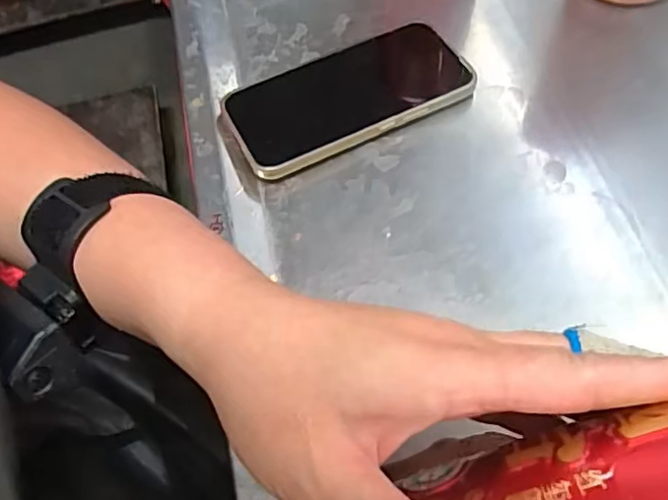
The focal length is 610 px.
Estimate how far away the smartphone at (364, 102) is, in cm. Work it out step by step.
Edges: (241, 151), (461, 57)
Real size across the view ~ 15.7 cm
Size in pixels = sqrt((461 - 241)**2 + (151 - 57)**2) = 239 px
Depth = focal length * real size / size in pixels = 610 * 15.7 / 239 = 40.1 cm
